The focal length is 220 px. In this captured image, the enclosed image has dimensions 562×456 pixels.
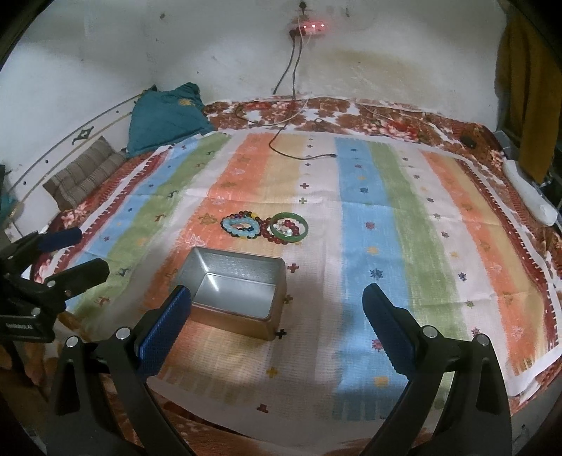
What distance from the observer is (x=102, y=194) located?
22.04 inches

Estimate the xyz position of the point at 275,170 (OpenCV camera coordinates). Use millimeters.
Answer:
(-13, -160, 567)

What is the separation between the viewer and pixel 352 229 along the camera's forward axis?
1.308 ft

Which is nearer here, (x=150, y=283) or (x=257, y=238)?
(x=150, y=283)

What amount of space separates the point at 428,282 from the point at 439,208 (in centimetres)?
24.3

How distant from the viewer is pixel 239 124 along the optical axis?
864 mm

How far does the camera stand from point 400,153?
63.8 cm

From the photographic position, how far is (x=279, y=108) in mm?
912

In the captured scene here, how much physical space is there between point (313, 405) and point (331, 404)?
2.1 centimetres

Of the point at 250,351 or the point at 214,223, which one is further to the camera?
the point at 214,223

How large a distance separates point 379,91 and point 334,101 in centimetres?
25.5

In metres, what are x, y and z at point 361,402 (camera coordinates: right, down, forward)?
(0.098, 0.209, 0.184)

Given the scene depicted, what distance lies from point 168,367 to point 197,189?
1.380 feet

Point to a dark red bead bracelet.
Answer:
[272,234]

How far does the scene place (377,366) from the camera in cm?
21.9

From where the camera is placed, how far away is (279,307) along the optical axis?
27.0cm

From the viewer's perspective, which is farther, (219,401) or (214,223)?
(214,223)

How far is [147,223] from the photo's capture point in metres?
0.44
